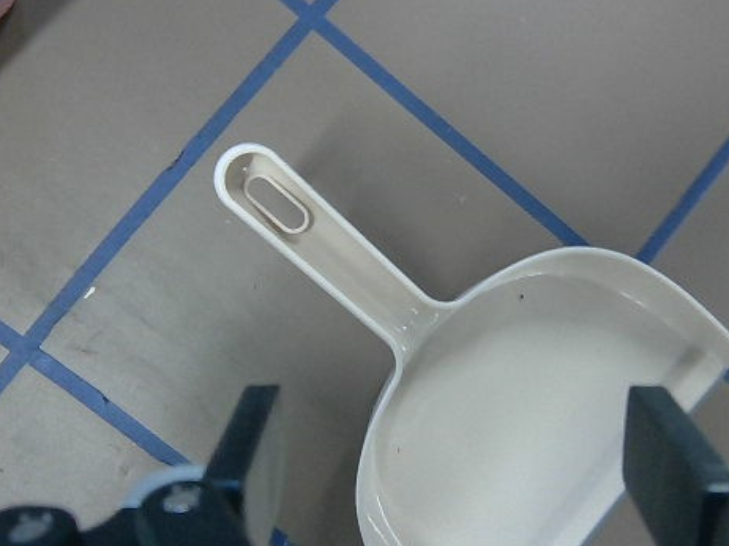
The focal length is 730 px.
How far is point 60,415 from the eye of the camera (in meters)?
0.394

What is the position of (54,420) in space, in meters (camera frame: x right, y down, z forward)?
(-0.163, 0.077, 0.394)

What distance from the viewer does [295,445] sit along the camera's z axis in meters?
0.405

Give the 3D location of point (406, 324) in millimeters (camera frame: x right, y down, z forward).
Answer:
(24, 29, 413)

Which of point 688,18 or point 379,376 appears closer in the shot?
point 379,376

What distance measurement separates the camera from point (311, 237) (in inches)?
16.17

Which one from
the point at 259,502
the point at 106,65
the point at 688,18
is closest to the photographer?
the point at 259,502

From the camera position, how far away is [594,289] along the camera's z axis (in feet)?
1.375

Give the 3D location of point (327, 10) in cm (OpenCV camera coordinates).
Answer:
(-2.1, -15.1, 41.7)

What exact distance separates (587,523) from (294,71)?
305 mm

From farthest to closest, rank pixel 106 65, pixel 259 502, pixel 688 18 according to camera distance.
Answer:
1. pixel 688 18
2. pixel 106 65
3. pixel 259 502

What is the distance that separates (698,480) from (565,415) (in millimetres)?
317

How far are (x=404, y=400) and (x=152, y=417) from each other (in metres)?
0.137

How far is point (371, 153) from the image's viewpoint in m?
0.416

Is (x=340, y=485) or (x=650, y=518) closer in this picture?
(x=650, y=518)

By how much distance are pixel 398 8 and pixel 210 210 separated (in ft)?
0.525

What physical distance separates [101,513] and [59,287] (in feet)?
0.399

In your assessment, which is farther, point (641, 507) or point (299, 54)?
point (299, 54)

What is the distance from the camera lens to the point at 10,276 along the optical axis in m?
0.394

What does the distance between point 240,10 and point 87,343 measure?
7.95 inches

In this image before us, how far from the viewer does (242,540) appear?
93mm

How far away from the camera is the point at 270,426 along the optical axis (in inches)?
5.24

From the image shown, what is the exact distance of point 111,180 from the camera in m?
0.401
